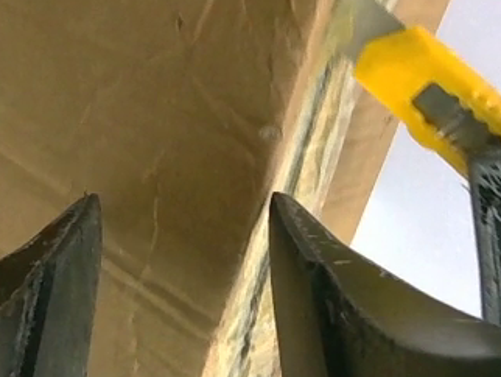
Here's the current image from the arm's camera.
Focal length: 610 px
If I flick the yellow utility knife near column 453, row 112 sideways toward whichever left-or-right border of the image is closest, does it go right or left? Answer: Right
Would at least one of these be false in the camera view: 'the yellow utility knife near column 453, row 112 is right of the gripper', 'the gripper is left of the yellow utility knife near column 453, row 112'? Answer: No
